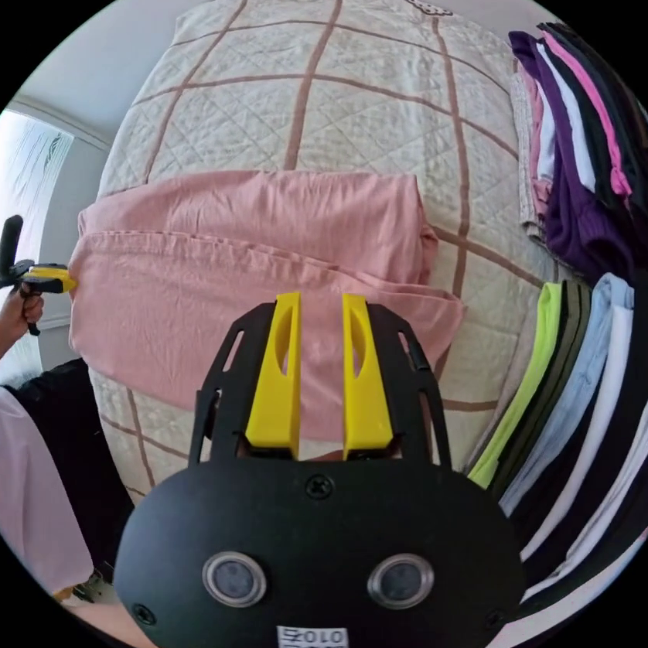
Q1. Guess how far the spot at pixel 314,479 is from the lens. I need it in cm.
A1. 4.7

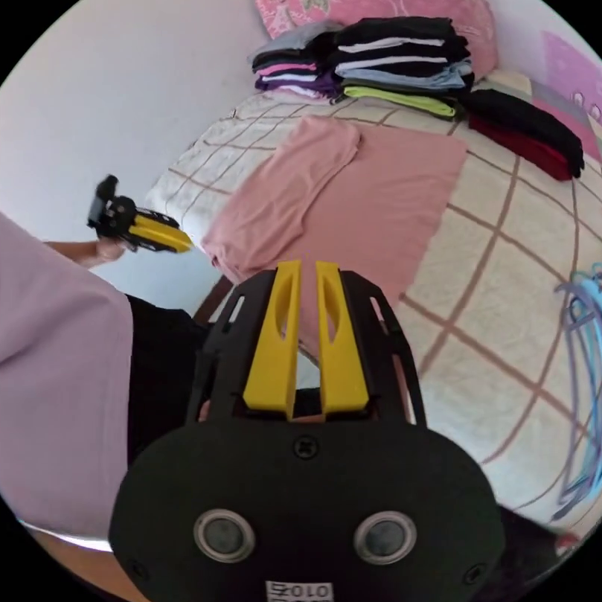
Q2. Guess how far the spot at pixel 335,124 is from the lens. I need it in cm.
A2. 36.8

